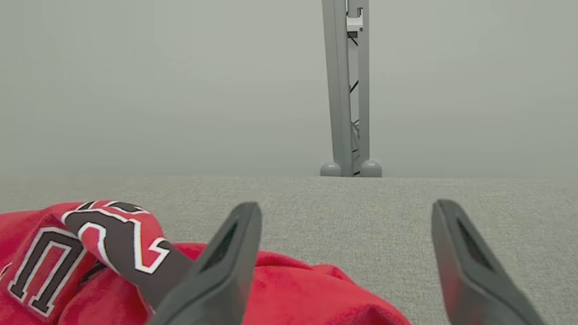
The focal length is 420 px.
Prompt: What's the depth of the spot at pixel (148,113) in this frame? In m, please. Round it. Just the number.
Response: 0.80

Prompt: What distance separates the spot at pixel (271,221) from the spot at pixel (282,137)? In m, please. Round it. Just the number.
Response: 0.39

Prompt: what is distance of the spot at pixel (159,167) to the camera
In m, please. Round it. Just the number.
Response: 0.84

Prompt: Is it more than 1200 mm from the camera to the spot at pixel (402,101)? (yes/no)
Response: no

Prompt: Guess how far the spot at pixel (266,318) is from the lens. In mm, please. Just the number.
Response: 193

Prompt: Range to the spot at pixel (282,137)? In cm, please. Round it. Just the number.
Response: 77

